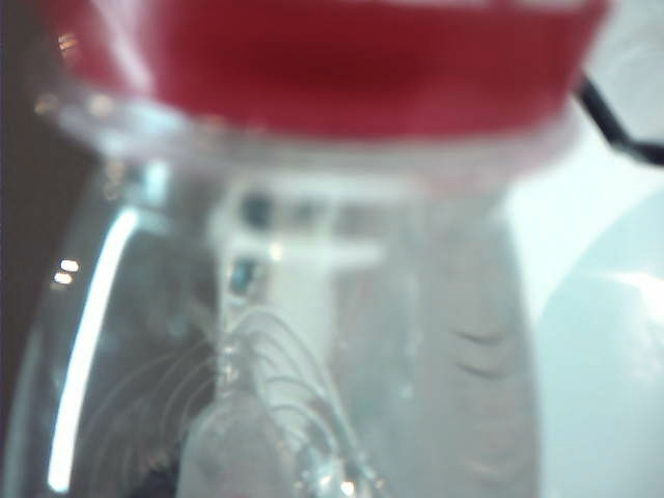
Q1. distance camera the surface at (589, 426)
[inches]
A1. about 7.2 inches

Q2. What's the distance to the surface at (601, 448) from the camera position, in inches?
A2. about 7.1 inches

Q3. Roughly how far is the surface at (575, 449) from the surface at (564, 338) in the actual scene, in inches?
A3. about 1.8 inches

Q4. At what distance from the camera does the surface at (638, 469) appear, in inches?
A4. about 6.6 inches

Q5. I'd like to know the distance between the surface at (589, 426) and the surface at (601, 448). [inches]
A5. about 0.3 inches

